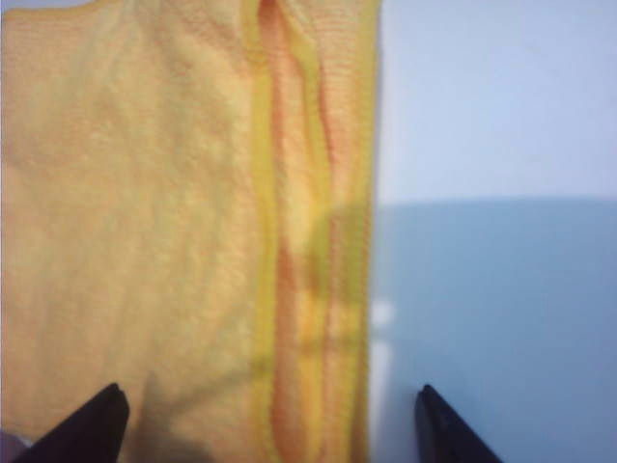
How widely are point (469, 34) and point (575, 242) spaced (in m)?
0.061

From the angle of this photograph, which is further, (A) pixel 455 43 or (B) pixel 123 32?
(B) pixel 123 32

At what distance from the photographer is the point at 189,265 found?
0.120 m

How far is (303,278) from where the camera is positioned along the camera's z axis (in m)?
0.108

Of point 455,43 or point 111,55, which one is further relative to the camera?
point 111,55

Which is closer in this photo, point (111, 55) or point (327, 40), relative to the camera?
point (327, 40)

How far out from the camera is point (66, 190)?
0.155 m

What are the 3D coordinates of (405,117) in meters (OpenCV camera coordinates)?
(0.027, -0.032, 0.121)

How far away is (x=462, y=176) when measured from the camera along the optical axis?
0.368 ft

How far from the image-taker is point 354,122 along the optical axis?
11.6 centimetres

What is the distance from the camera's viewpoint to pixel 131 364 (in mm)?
122

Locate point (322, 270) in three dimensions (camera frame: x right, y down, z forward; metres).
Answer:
(0.003, 0.010, 0.109)

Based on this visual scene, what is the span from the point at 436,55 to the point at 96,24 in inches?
4.70

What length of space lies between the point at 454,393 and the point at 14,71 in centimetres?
18.7

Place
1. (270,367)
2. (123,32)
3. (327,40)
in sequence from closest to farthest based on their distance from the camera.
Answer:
(270,367) < (327,40) < (123,32)

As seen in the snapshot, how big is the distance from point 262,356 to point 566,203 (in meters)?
0.078

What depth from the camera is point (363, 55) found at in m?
0.118

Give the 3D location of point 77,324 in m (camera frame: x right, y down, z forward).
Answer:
(-0.071, 0.029, 0.137)

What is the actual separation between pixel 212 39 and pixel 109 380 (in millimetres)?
101

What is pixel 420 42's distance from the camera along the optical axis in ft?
0.404

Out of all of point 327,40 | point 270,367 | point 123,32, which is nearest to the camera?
point 270,367

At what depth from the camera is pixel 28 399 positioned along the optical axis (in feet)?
0.456

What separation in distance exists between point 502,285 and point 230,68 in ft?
0.297
